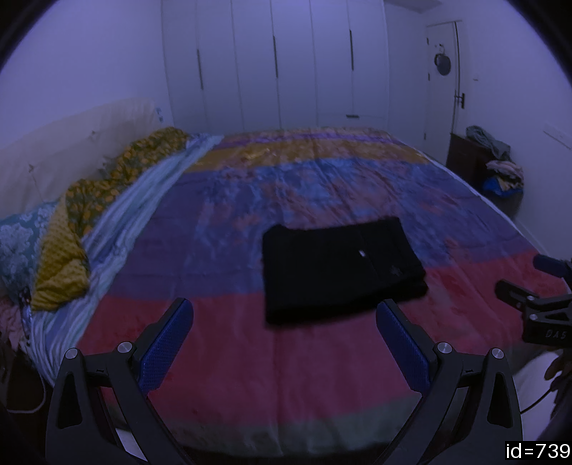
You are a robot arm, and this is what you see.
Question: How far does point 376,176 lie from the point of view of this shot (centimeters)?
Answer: About 73.4 cm.

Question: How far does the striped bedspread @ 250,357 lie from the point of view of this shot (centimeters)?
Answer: About 29.2 cm.

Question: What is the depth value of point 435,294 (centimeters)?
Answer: About 33.9 cm.

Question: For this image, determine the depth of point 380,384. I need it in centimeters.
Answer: About 23.2 cm.

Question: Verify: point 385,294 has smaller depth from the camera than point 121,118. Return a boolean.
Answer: True

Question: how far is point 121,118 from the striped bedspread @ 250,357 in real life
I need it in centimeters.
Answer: About 142.6 cm.

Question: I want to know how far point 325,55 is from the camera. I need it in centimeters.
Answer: About 158.2 cm.

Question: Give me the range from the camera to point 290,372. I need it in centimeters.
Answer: About 27.0 cm.

